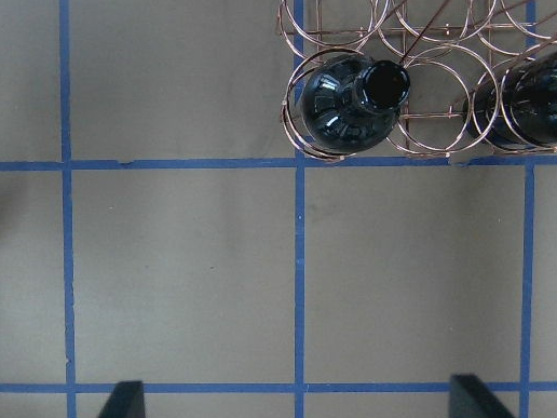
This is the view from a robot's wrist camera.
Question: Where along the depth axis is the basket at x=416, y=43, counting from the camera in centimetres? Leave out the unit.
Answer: 50.5

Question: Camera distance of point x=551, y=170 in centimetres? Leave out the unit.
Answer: 52.6

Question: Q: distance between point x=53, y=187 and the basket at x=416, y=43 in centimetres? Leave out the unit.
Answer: 40.2

